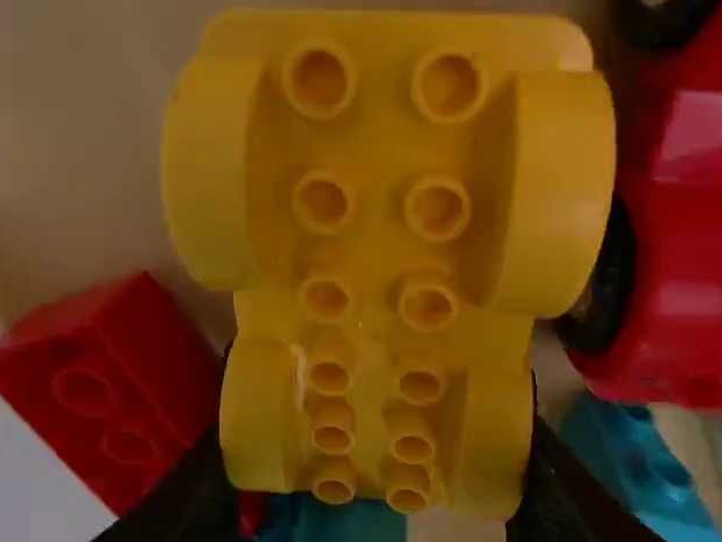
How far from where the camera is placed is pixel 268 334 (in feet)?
0.244

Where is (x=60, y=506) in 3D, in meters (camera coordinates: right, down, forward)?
(-0.111, 0.087, 0.167)

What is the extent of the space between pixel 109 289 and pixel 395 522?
0.078 m

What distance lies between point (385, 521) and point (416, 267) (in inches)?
2.24

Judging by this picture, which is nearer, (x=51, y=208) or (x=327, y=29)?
(x=327, y=29)

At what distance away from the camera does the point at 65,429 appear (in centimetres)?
9.5

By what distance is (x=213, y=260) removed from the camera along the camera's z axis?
0.199 ft

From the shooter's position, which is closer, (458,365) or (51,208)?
(458,365)

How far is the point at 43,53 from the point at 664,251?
11.3 cm

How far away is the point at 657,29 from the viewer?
6.2 centimetres

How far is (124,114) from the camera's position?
91 mm

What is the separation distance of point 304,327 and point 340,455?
0.090 feet

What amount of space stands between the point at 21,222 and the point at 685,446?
16.9 centimetres

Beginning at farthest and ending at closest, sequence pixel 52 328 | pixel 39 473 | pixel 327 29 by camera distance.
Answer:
pixel 39 473 → pixel 52 328 → pixel 327 29

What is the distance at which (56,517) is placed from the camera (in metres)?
0.170

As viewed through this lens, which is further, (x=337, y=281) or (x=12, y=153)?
(x=12, y=153)

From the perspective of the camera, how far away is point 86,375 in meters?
0.092

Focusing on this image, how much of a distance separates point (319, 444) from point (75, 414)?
0.055m

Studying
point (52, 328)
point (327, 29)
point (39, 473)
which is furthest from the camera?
point (39, 473)

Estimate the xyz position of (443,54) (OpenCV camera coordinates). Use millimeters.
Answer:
(10, -26, 54)

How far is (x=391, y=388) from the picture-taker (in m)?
0.076

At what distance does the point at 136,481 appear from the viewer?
3.99 inches

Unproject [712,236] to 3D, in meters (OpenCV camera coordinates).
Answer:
(0.049, -0.005, 0.061)
